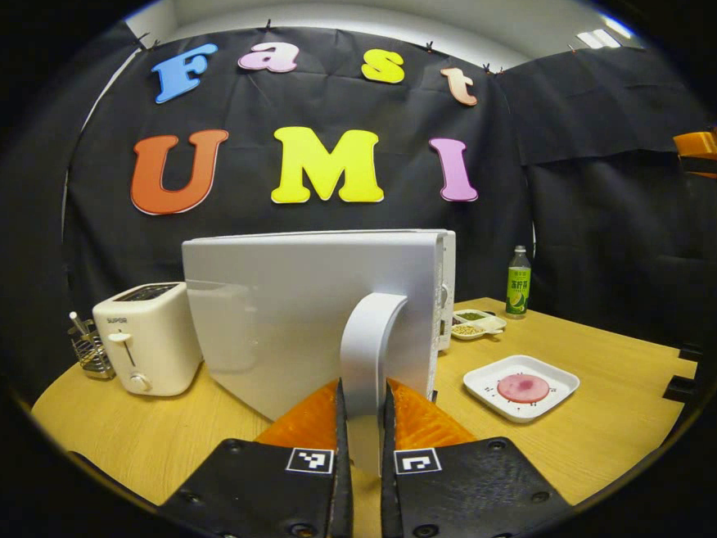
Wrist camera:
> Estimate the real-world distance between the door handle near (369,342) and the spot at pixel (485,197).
986 mm.
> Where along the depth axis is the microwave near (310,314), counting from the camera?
156 mm.
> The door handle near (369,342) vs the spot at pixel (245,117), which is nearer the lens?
The door handle near (369,342).
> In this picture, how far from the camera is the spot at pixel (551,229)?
877 mm.
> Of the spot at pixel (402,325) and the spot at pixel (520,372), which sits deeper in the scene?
The spot at pixel (520,372).
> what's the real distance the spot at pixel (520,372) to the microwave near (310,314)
367 mm.
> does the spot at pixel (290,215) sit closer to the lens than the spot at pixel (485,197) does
Yes.
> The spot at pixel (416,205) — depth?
814 mm.
